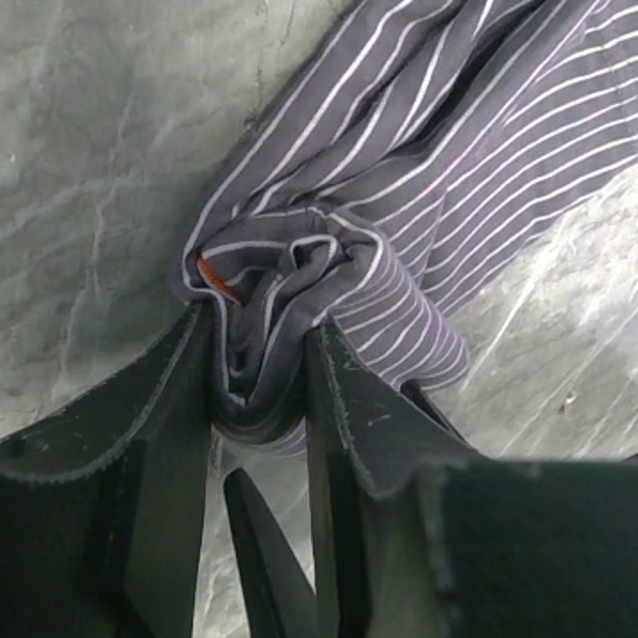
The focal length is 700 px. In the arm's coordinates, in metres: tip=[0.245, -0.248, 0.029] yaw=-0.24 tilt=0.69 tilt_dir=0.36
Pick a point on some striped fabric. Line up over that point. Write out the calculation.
Striped fabric: at (501, 72)
Going straight down, the gripper lands at: (262, 321)
Offset right in the picture ≈ 0.063 m
Offset up in the picture ≈ 0.044 m
Picture right, in the arm's axes = (cos(yaw), sin(yaw)) = (cos(-0.24), sin(-0.24)) = (0.971, -0.238)
Picture up, in the arm's axes = (-sin(yaw), cos(yaw)) = (0.238, 0.971)
Move = offset right × picture right + offset up × picture up = 0.063 × (0.971, -0.238) + 0.044 × (0.238, 0.971) = (0.072, 0.028) m
Target = tip + move = (0.245, -0.248) + (0.072, 0.028) = (0.317, -0.220) m
Distance to move = √(0.072² + 0.028²) = 0.077 m
Lined up already (within 0.02 m)? 0.077 ≥ 0.02, so no
